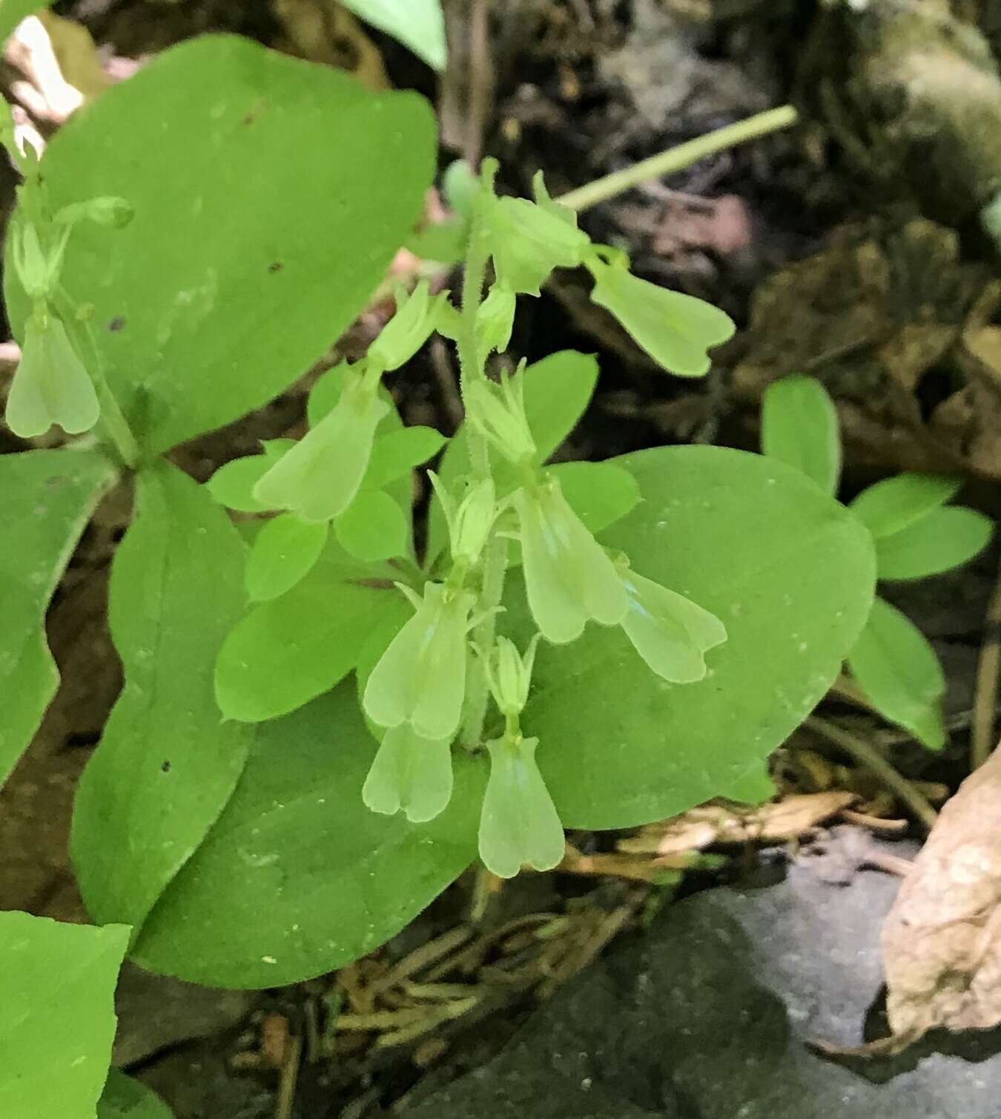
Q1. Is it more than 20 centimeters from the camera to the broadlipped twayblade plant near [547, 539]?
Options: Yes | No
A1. No

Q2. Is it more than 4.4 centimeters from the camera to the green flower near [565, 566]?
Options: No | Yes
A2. Yes

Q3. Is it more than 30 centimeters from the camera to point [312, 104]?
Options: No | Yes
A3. No

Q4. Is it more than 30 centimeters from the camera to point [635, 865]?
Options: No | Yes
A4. No

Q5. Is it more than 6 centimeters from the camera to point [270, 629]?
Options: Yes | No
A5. Yes

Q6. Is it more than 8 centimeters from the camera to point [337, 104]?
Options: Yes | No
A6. Yes

